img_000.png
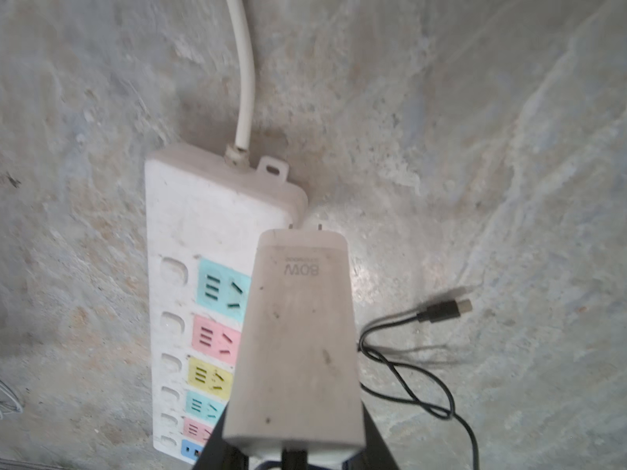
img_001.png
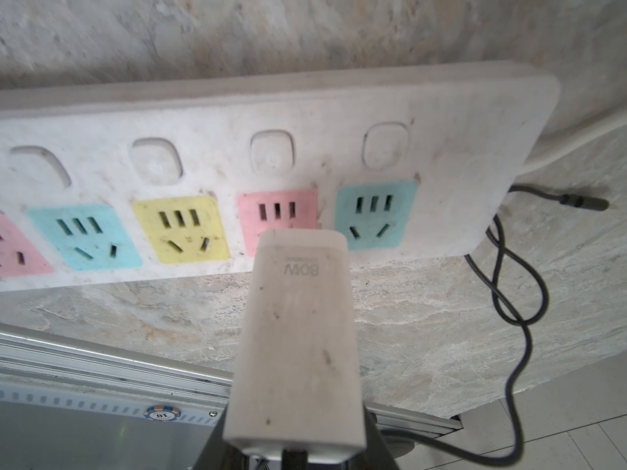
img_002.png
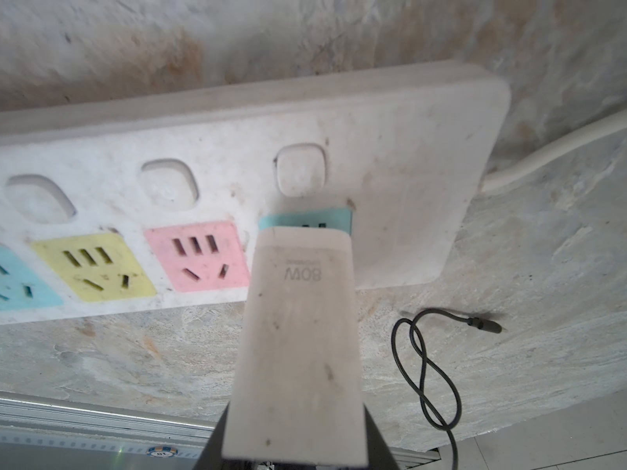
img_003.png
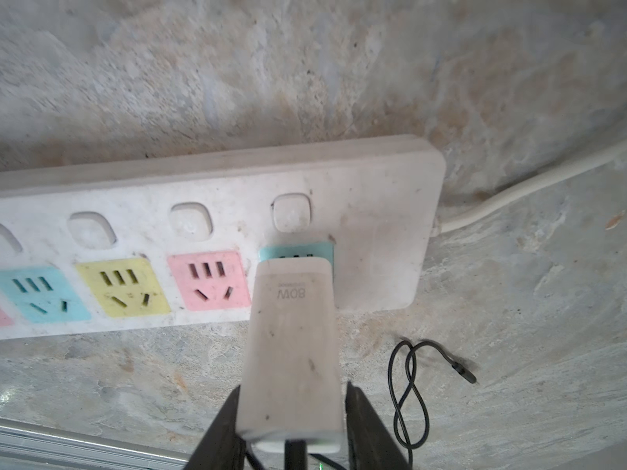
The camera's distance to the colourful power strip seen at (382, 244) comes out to 12.1 centimeters.
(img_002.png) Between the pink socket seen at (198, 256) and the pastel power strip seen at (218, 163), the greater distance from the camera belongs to the pink socket.
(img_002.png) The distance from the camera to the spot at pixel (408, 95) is 8.3 centimeters.
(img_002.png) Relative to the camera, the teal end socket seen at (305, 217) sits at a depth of 10.2 centimeters.
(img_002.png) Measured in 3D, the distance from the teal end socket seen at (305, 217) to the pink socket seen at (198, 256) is 5.0 centimeters.
